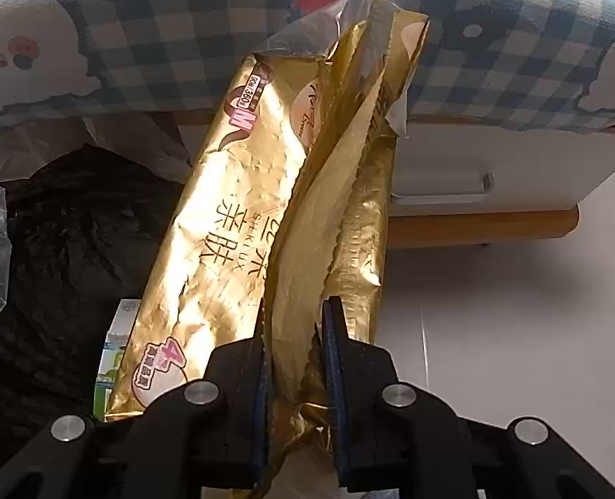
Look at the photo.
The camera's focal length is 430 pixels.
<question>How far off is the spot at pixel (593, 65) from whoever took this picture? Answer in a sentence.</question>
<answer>I'd estimate 6.5 inches.</answer>
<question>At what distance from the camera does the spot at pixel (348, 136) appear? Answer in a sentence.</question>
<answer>I'd say 4.8 inches.</answer>
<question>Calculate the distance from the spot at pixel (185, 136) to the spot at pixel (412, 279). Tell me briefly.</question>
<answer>Approximately 15.5 inches.</answer>
